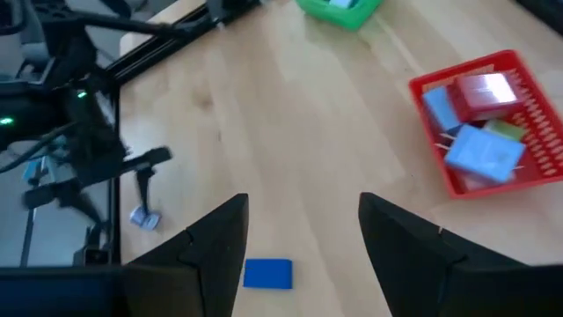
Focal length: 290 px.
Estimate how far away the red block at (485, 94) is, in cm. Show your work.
Physical span ≈ 4.5 cm
Edge pixels: (483, 75), (489, 118)
Apparent span = √((489 - 483)² + (118 - 75)²) = 43 px
Depth = focal length × physical span / apparent span = 290 × 4.5 / 43 = 30.3 cm
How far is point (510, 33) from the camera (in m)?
0.378
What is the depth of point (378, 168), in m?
0.375
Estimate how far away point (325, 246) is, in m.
0.362
